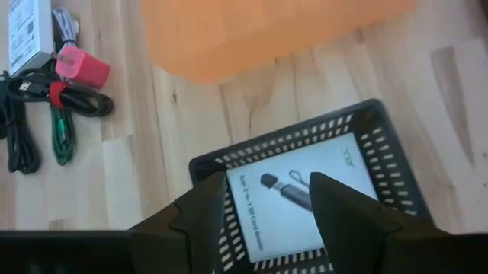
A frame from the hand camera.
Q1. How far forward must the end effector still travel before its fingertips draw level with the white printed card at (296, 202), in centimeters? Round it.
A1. Close to 9 centimeters.

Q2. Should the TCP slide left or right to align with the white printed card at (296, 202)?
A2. Should be right.

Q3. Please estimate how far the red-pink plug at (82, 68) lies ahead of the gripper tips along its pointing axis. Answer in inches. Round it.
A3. 7 inches ahead.

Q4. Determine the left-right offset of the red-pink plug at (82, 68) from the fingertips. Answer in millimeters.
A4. It comes to 191 millimeters left.

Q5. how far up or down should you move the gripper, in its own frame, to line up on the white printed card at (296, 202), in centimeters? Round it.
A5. You'd move 7 centimeters down.

